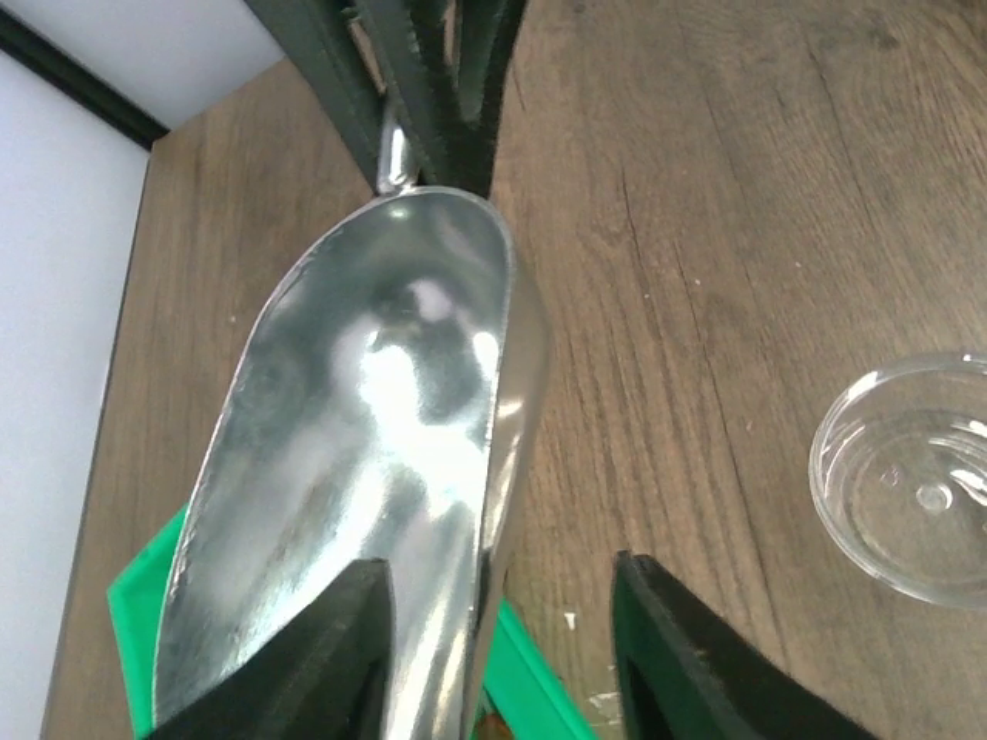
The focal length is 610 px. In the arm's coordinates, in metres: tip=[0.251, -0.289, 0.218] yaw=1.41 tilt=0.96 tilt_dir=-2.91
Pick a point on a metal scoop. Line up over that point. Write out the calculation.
Metal scoop: at (372, 438)
Spot straight below the gripper: (735, 623)
Gap right in the image ≈ -0.020 m
Gap up in the image ≈ 0.026 m
Image right, in the arm's axes = (cos(yaw), sin(yaw)) = (cos(1.41), sin(1.41)) = (0.160, 0.987)
Image up, in the arm's axes = (-sin(yaw), cos(yaw)) = (-0.987, 0.160)
Move = gap right · image right + gap up · image up = -0.020 · (0.160, 0.987) + 0.026 · (-0.987, 0.160) = (-0.029, -0.016) m
Goal = tip + move = (0.251, -0.289) + (-0.029, -0.016) = (0.222, -0.305) m
Distance to move = √((-0.029)² + (-0.016)²) = 0.033 m
Already lined up (within 0.02 m)? 0.033 ≥ 0.02, so no
